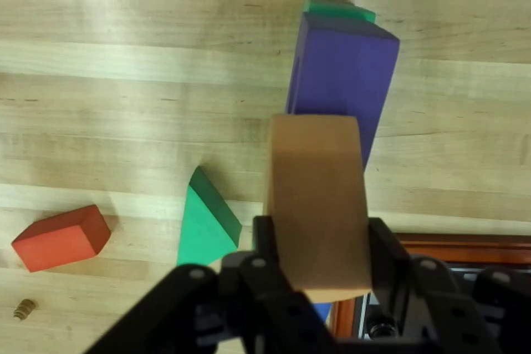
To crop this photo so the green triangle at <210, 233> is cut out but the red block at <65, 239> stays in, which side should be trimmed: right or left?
Right.
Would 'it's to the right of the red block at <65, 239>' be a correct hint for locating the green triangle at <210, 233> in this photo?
Yes.
